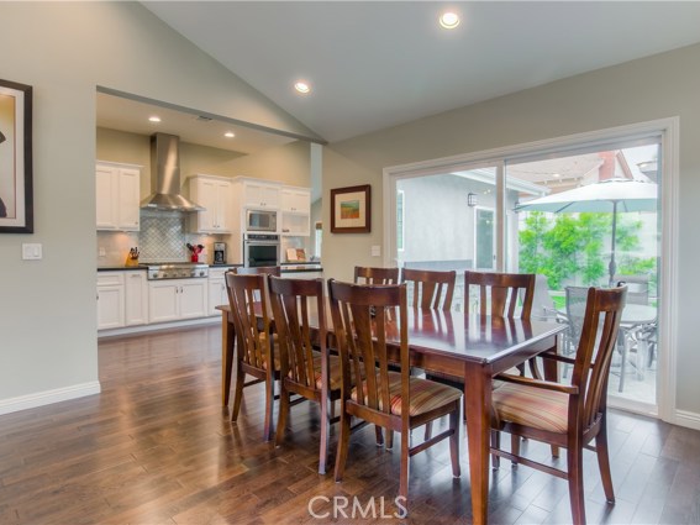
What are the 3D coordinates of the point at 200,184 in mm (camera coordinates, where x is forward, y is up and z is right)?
(6386, 1241, -2388)

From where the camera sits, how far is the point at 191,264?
5.98 meters

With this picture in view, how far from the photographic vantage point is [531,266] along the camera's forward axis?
3644 millimetres

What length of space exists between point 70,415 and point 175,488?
54.9 inches

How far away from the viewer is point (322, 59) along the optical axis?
372 cm

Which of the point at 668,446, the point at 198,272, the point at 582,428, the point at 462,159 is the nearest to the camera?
the point at 582,428

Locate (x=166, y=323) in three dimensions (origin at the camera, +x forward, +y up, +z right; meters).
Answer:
(5.76, -0.87, -2.66)

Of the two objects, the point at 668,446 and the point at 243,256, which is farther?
the point at 243,256

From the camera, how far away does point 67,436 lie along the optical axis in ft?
8.19

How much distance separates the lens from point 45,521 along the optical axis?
1.72 m

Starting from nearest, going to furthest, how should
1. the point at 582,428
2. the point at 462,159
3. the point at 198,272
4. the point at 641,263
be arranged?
the point at 582,428 < the point at 641,263 < the point at 462,159 < the point at 198,272

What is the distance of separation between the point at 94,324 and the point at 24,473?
1375 millimetres

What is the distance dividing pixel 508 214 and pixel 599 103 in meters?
1.09

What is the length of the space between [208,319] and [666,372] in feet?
18.3

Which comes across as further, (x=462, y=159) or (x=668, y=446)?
(x=462, y=159)

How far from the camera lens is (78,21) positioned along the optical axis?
309 centimetres

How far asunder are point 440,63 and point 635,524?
331 cm

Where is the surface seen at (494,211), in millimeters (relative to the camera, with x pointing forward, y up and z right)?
(3862, 476, 1350)

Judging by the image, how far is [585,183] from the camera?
11.0 ft

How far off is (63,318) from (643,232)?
445 centimetres

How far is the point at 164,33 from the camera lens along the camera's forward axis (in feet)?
11.8

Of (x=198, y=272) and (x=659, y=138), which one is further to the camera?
(x=198, y=272)

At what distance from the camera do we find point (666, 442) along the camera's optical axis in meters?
2.57
